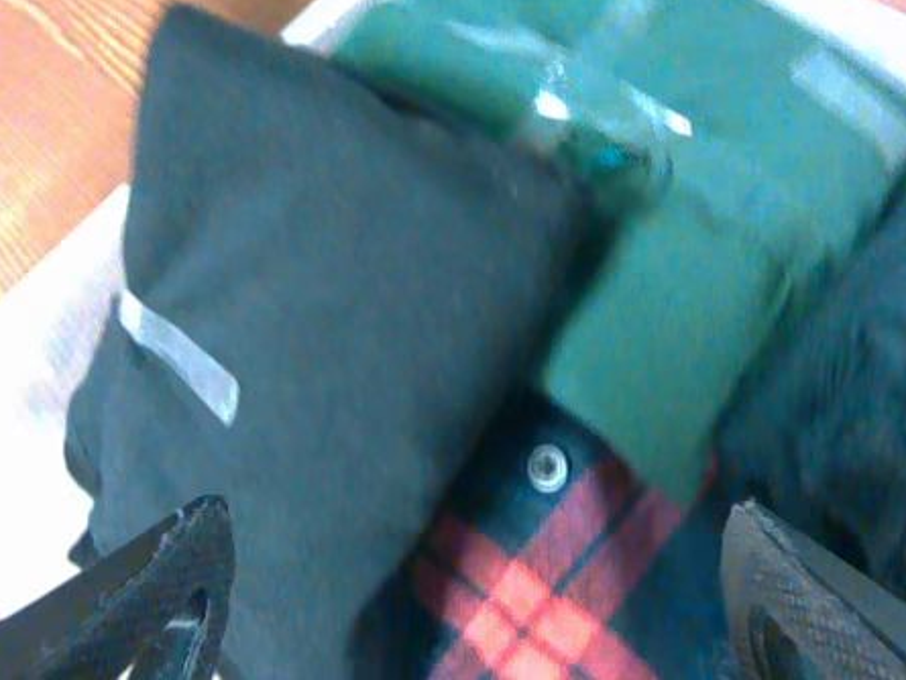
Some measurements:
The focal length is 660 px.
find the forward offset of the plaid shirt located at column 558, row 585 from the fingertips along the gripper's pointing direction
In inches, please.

2.1 inches

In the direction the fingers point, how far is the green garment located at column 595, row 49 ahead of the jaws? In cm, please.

12.3 centimetres

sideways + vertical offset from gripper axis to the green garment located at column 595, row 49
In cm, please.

3.1 centimetres to the right, 6.1 centimetres up

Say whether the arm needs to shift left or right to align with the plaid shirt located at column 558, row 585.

right

